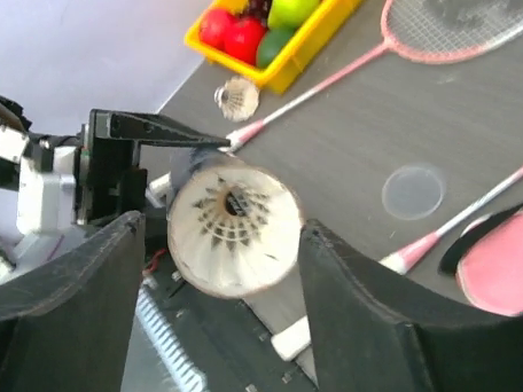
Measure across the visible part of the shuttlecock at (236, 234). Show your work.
True size: about 6.3 cm
Endpoints: (236, 164), (236, 297)
Apparent size = 297 - 164 = 133 px
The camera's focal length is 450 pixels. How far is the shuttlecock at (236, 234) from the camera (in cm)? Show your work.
Distance = focal length * true size / apparent size = 450 * 6.3 / 133 = 21.3 cm
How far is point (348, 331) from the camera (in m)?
0.095
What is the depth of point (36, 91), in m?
0.791
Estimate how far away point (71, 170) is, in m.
0.335
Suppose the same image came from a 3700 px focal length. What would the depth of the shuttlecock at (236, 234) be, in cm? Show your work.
Distance = focal length * true size / apparent size = 3700 * 6.3 / 133 = 175.3 cm
